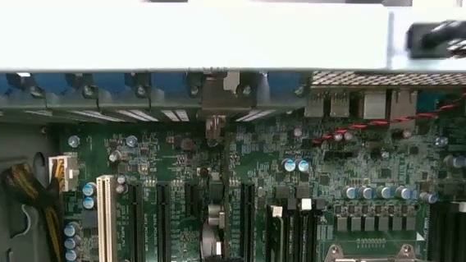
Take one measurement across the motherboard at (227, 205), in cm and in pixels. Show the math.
Actual span ≈ 27.3 cm
Opposite edges: (64, 198), (429, 214)
Span in the image = √((429 − 64)² + (214 − 198)²) = 365 px
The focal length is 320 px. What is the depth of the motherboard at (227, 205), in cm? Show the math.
Distance from the camera = focal length × actual span ÷ span in the image = 320 × 27.3 ÷ 365 = 23.9 cm
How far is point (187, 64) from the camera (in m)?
0.083
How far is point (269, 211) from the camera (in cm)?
23.3
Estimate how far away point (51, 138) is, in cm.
22.9
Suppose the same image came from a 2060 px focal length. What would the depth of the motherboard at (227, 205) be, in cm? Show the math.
Distance from the camera = focal length × actual span ÷ span in the image = 2060 × 27.3 ÷ 365 = 154.1 cm
